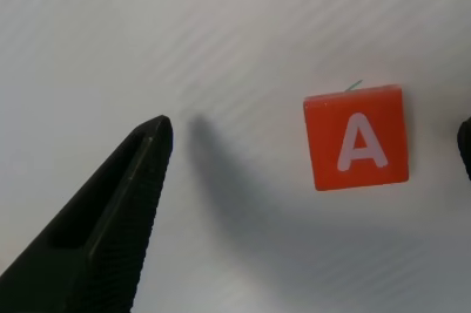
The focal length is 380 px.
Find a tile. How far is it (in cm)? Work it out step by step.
Position in the image: (356, 137)
Edge pixels: (309, 143), (406, 132)
Span in the image = sqrt((406 - 309)^2 + (143 - 132)^2) = 98 px
Physical span ≈ 3.0 cm
Depth = focal length * physical span / span in the image = 380 * 3.0 / 98 = 11.6 cm
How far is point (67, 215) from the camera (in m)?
0.08
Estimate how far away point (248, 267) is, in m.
0.15
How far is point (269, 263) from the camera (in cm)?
14.8
